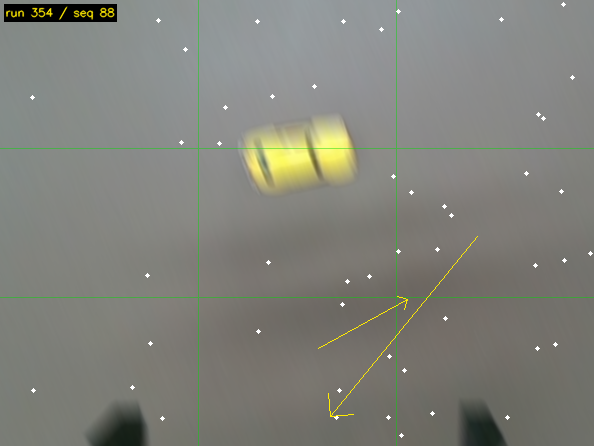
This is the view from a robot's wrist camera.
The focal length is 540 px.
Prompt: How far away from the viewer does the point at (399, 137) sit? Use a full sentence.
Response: The picture puts the point at (399, 137) at a depth of 54.0 cm.

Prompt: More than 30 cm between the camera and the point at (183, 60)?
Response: Yes.

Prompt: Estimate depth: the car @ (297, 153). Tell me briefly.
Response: Measured from the camera, the car @ (297, 153) is 52.0 cm away.

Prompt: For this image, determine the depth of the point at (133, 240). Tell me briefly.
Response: The point at (133, 240) sits 58.3 cm from the camera.

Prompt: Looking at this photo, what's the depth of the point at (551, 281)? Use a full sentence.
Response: The point at (551, 281) appears at a camera distance of 56.3 cm.

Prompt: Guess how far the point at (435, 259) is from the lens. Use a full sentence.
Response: The z-distance from the camera to the point at (435, 259) is 56.6 cm.

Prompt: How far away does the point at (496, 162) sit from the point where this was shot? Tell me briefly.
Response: The depth of the point at (496, 162) is 53.8 cm.

